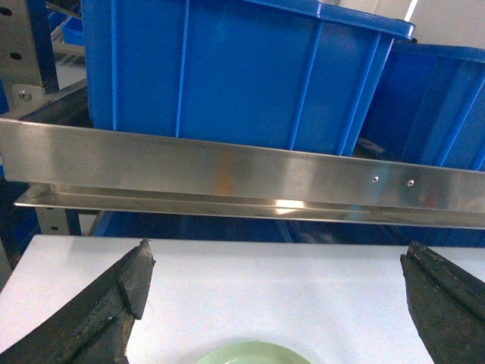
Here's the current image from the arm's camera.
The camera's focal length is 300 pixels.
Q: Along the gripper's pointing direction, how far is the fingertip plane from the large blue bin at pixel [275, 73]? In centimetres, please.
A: 26.5 centimetres.
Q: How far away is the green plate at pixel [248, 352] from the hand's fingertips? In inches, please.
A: It measures 10.7 inches.
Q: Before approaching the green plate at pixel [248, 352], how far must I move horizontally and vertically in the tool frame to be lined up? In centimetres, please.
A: Move 0.9 centimetres to the left and 24.7 centimetres down.
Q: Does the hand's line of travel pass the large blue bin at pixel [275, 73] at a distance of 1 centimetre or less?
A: No
